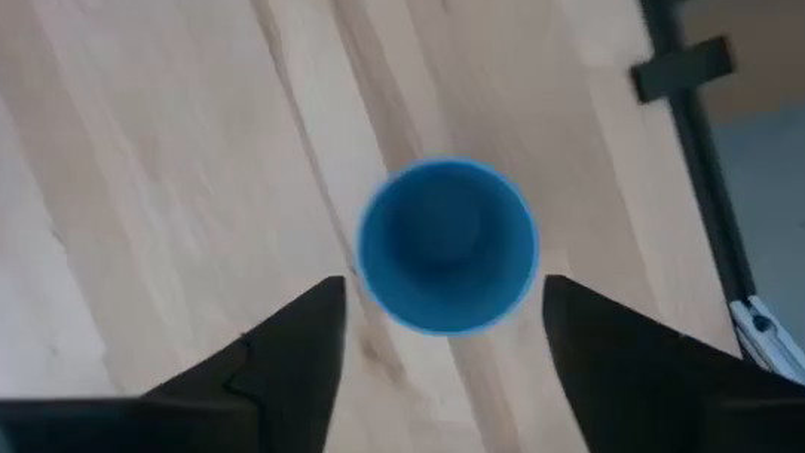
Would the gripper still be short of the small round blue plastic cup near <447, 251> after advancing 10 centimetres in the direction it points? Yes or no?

yes

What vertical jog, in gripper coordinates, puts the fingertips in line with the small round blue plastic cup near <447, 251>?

down by 7.8 centimetres

